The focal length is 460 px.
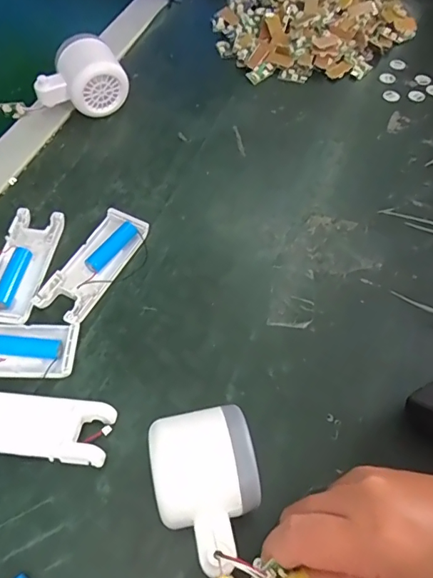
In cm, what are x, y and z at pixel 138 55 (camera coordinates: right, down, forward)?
(-8.8, -26.5, 52.6)

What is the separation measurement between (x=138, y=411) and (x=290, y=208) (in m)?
0.22

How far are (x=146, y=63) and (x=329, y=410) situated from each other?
1.384ft

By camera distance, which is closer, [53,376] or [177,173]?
[53,376]

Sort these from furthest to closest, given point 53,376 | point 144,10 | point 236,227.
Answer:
point 144,10 → point 236,227 → point 53,376

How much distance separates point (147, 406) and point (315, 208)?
22.5 centimetres

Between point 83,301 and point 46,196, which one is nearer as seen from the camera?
point 83,301

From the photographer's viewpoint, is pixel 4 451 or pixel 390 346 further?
pixel 390 346

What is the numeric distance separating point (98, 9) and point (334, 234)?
504 millimetres

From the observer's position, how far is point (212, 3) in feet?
1.93

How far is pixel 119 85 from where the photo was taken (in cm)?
44.8

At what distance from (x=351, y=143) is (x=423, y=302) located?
18.3cm

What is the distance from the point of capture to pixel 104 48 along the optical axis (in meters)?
0.45

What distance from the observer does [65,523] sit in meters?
0.27

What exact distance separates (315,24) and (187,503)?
20.76 inches

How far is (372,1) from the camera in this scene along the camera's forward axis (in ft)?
1.86

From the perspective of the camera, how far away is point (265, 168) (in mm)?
437

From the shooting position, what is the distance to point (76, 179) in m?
0.42

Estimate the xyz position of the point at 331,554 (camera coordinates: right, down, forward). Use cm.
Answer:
(5.3, 12.3, 21.5)

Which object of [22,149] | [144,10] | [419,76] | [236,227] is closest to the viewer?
[236,227]

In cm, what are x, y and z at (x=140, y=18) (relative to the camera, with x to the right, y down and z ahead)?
(-9.1, -32.5, 55.6)

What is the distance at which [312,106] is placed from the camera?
1.604 ft

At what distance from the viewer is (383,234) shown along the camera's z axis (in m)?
0.40
